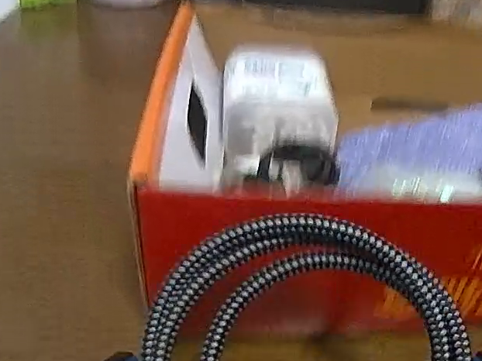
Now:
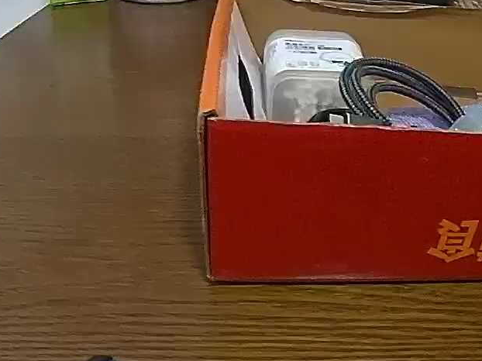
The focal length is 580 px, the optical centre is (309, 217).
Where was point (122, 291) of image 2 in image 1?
[66, 344]
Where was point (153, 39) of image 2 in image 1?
[118, 48]
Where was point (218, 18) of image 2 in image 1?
[169, 44]
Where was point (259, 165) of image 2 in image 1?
[192, 231]
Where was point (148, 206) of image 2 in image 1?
[97, 246]
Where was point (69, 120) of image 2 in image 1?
[26, 144]
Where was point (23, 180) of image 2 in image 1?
out of view
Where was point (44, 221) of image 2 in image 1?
out of view
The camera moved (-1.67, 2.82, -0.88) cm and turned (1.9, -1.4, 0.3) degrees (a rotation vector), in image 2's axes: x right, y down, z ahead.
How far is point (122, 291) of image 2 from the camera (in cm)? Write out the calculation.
In image 1: (66, 344)
Lens distortion: too large to triangulate
Depth ≈ 22.2 cm
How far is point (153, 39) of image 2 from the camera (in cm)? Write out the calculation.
In image 1: (118, 48)
Lens distortion: too large to triangulate
Depth ≈ 50.3 cm
